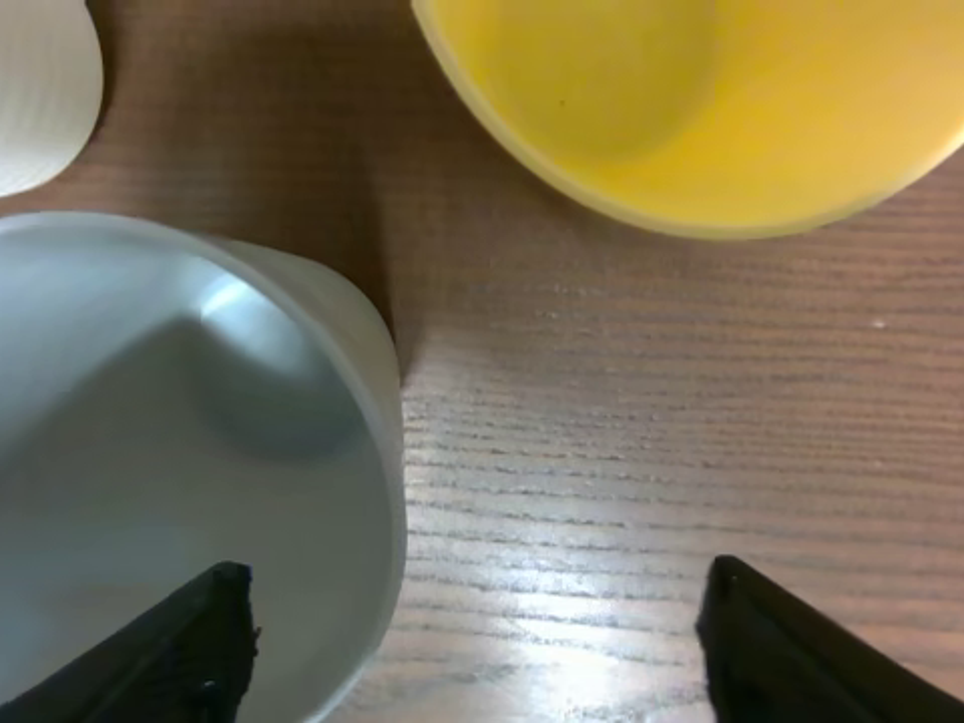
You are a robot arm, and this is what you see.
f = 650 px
Input: After a left-right flip of the image, is the yellow cup located at column 728, row 119 to the right or left of the white cup located at column 107, row 382?
[a] right
[b] left
Output: [b]
Input: If I want to set a napkin beside the white cup located at column 107, row 382 on the side facing the yellow cup located at column 728, row 119, which side of the white cup located at column 107, row 382 is that in the image, right or left?
[a] right
[b] left
Output: [a]
